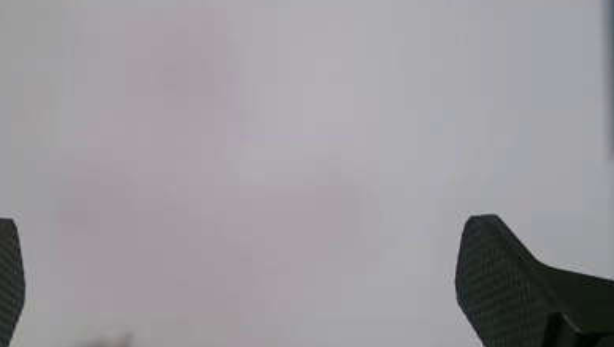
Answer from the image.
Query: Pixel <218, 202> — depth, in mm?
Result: 334 mm
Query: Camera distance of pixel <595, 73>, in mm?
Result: 388 mm
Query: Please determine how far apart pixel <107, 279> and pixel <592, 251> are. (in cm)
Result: 22.9 cm
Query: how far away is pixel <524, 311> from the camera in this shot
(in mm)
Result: 134 mm
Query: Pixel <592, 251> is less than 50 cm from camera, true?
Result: yes
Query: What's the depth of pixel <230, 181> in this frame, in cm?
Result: 33.9 cm
